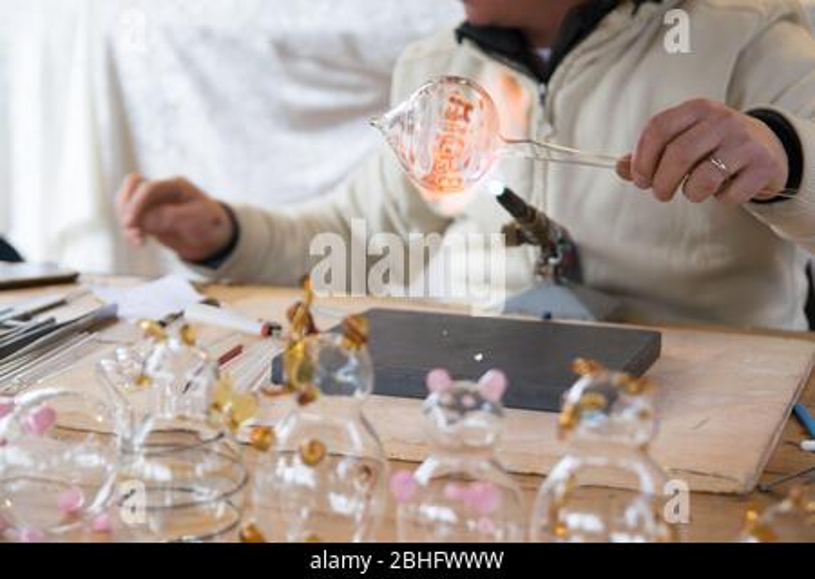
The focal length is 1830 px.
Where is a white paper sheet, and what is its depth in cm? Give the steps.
Position in the image: (151, 299)
Edge pixels: (100, 299), (201, 295)
Size in pixels = sqrt((201 - 100)^2 + (299 - 295)^2) = 101 px
Real size ≈ 6.7 cm
Depth = focal length * real size / size in pixels = 1830 * 6.7 / 101 = 121.4 cm
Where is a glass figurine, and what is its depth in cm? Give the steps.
Position in the image: (321, 442)
Edge pixels: (308, 286), (314, 541)
Size in pixels = sqrt((314 - 308)^2 + (541 - 286)^2) = 255 px
Real size ≈ 10.9 cm
Depth = focal length * real size / size in pixels = 1830 * 10.9 / 255 = 78.2 cm
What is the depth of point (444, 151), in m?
1.074
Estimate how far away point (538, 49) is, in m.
1.353
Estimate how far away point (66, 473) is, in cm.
84.6
